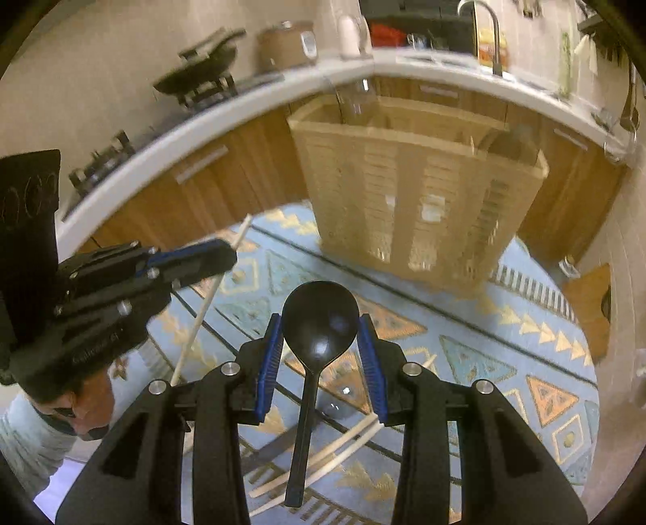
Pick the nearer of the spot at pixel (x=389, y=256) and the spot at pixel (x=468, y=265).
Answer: the spot at pixel (x=468, y=265)
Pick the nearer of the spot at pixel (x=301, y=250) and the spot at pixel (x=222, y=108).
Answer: the spot at pixel (x=301, y=250)
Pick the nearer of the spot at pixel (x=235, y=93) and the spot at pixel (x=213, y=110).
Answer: the spot at pixel (x=213, y=110)
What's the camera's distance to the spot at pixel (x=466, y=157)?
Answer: approx. 12.0 centimeters
